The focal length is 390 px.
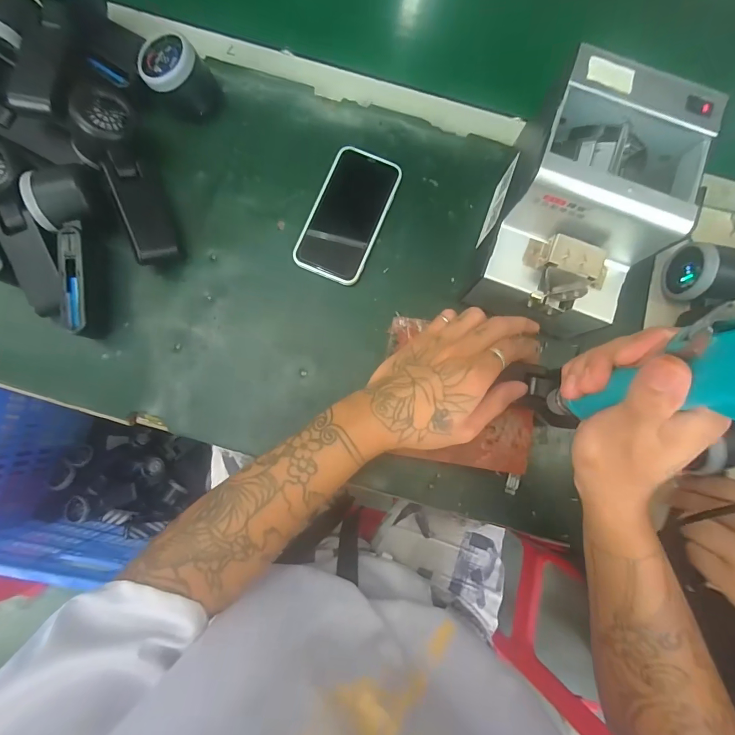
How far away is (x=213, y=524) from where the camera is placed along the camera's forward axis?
301 millimetres

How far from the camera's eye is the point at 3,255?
373 millimetres

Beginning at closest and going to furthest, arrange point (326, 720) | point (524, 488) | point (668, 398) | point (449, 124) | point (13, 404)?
point (668, 398) < point (326, 720) < point (524, 488) < point (449, 124) < point (13, 404)

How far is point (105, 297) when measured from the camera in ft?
1.286

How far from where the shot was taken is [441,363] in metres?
0.317

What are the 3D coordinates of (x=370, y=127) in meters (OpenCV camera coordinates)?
(0.003, -0.268, 0.439)

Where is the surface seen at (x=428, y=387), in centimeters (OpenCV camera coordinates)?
(4.8, 1.6, 31.1)

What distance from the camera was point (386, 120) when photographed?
0.441m

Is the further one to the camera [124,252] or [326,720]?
[124,252]

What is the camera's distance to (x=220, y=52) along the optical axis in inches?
17.56

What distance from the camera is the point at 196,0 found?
1457mm

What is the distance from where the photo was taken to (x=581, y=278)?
1.075 ft

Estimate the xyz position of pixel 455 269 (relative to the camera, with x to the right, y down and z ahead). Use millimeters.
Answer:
(96, -106, 426)

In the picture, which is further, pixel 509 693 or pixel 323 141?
pixel 323 141

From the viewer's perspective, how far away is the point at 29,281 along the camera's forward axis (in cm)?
37.6

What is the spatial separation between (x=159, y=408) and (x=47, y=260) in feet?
0.573

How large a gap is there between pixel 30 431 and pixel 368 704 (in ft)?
2.886

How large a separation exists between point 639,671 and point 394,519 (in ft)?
1.156

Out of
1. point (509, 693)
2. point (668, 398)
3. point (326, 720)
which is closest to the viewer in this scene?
point (668, 398)

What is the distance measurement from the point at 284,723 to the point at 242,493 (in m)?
0.151

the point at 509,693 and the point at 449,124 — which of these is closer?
the point at 509,693

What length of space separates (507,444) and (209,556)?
0.268 metres

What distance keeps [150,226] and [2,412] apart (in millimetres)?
625
